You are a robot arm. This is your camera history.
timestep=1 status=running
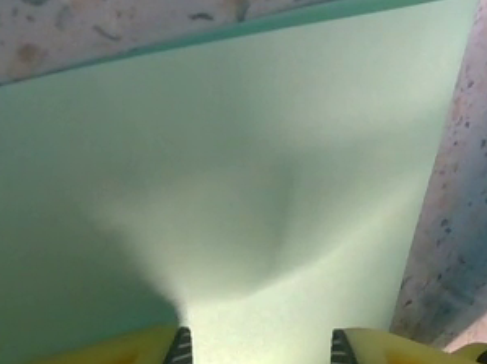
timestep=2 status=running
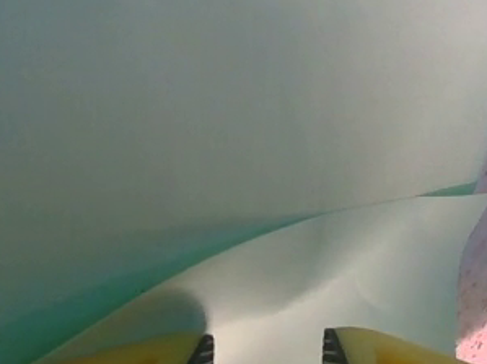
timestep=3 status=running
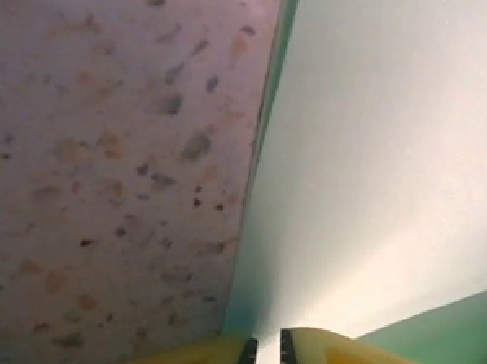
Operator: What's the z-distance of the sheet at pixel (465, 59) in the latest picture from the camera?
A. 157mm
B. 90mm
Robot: B
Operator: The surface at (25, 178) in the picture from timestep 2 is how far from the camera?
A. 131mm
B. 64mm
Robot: B
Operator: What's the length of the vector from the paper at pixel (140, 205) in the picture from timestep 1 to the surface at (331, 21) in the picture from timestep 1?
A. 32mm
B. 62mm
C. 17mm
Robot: A
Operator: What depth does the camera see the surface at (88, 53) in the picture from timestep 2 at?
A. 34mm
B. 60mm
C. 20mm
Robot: B
